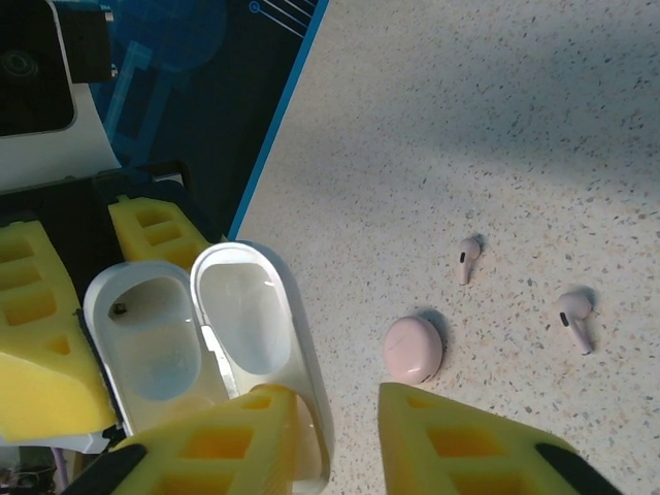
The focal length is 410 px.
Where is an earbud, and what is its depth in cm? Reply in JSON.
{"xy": [470, 250], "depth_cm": 27.8}
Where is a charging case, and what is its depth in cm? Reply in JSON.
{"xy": [187, 342], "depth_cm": 9.1}
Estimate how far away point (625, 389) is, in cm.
19.4
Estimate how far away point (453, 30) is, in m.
0.372
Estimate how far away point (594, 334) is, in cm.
21.1
